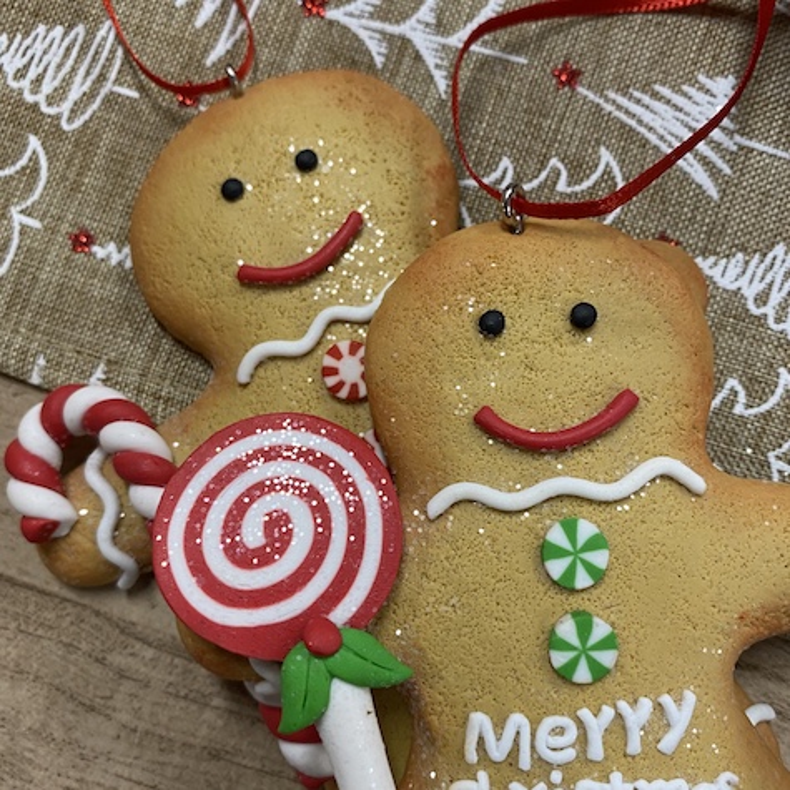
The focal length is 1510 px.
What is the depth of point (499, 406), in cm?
19.0
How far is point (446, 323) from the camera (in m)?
0.192
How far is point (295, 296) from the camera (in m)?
0.208
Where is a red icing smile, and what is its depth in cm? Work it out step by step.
Location: (562, 434)
Endpoints: (483, 429), (636, 406)
Size in pixels = sqrt((636 - 483)^2 + (429 - 406)^2) = 155 px
True size: about 1.9 cm
Depth = focal length * true size / size in pixels = 1510 * 1.9 / 155 = 18.5 cm
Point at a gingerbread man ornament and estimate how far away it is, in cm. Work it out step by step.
Location: (276, 261)
Endpoints: (87, 581), (381, 82)
Size in pixels = sqrt((381 - 87)^2 + (581 - 82)^2) = 579 px
True size: about 8.1 cm
Depth = focal length * true size / size in pixels = 1510 * 8.1 / 579 = 21.1 cm
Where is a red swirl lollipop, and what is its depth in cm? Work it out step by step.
Location: (276, 533)
Endpoints: (165, 596), (388, 473)
Size in pixels = sqrt((388 - 165)^2 + (596 - 473)^2) = 255 px
True size: about 3.2 cm
Depth = focal length * true size / size in pixels = 1510 * 3.2 / 255 = 18.9 cm
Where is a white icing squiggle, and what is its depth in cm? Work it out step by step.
Location: (566, 489)
Endpoints: (429, 503), (699, 476)
Size in pixels = sqrt((699 - 429)^2 + (503 - 476)^2) = 271 px
True size: about 3.4 cm
Depth = focal length * true size / size in pixels = 1510 * 3.4 / 271 = 18.9 cm
